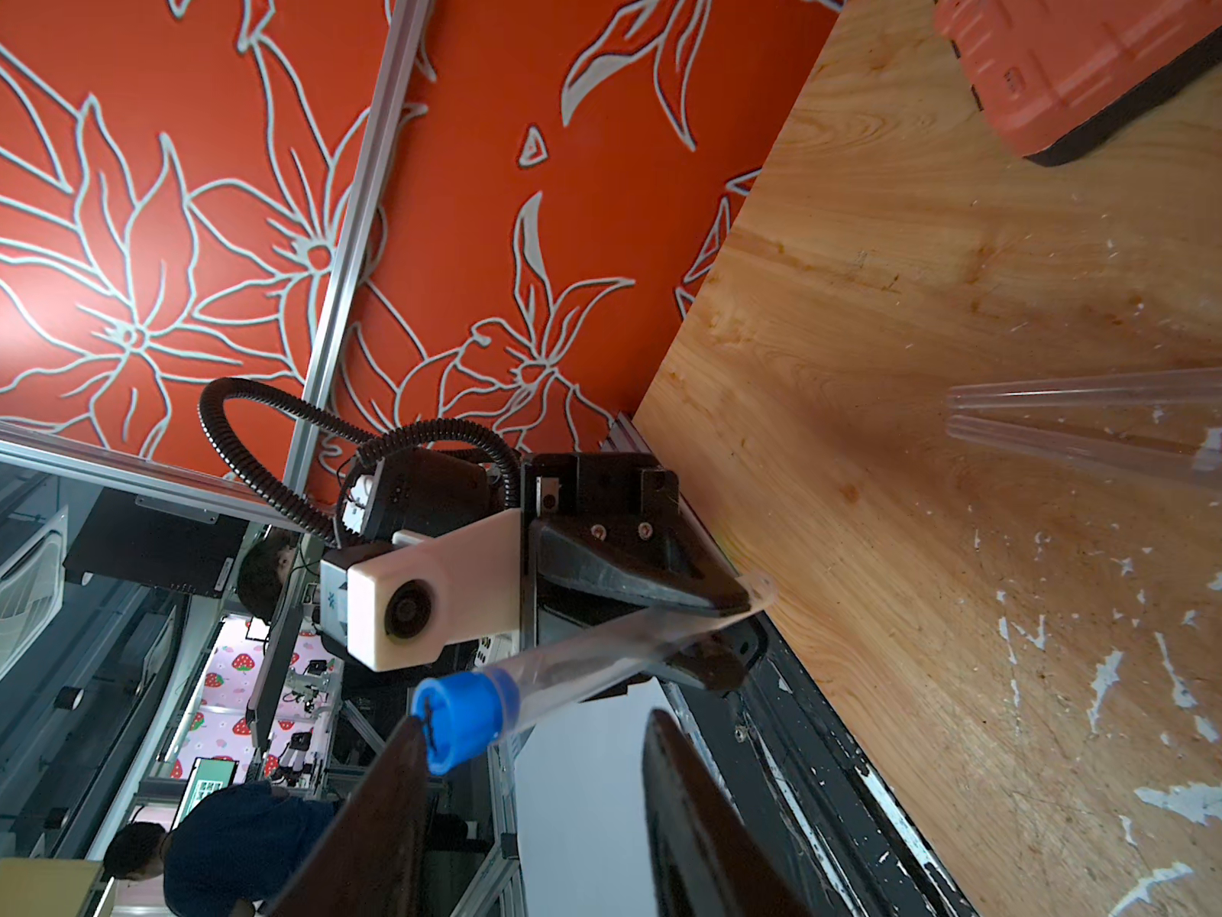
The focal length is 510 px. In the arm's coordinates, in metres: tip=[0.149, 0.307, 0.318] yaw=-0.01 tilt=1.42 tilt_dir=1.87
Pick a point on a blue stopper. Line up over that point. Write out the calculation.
Blue stopper: at (458, 701)
Spot straight below the gripper: right of the picture
Offset right in the picture: about -0.012 m
Offset up in the picture: about 0.008 m
Picture right, in the arm's axes = (cos(yaw), sin(yaw)) = (cos(-0.01), sin(-0.01)) = (1.000, -0.010)
Picture up, in the arm's axes = (-sin(yaw), cos(yaw)) = (0.010, 1.000)
Move = offset right * picture right + offset up * picture up = -0.012 * (1.000, -0.010) + 0.008 * (0.010, 1.000) = (-0.012, 0.008) m
New position = tip + move = (0.149, 0.307) + (-0.012, 0.008) = (0.137, 0.315) m
Length of the move = sqrt((-0.012)^2 + 0.008^2) = 0.014 m
Already lined up (within 0.02 m)? 0.014 < 0.02, so yes
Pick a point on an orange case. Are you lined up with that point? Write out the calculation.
Orange case: at (1069, 65)
Spot straight below the gripper: right of the picture
Offset right in the picture: about 0.162 m (measured in the arm's xy plane; from this camera angle, the point appears left of the landing spot)
Offset up in the picture: about 0.306 m
Picture right, in the arm's axes = (cos(yaw), sin(yaw)) = (cos(-0.01), sin(-0.01)) = (1.000, -0.010)
Picture up, in the arm's axes = (-sin(yaw), cos(yaw)) = (0.010, 1.000)
Move = offset right * picture right + offset up * picture up = 0.162 * (1.000, -0.010) + 0.306 * (0.010, 1.000) = (0.165, 0.304) m
New position = tip + move = (0.149, 0.307) + (0.165, 0.304) = (0.314, 0.611) m
Length of the move = sqrt(0.165^2 + 0.304^2) = 0.346 m
Lined up (within 0.02 m)? 0.346 >= 0.02, so no
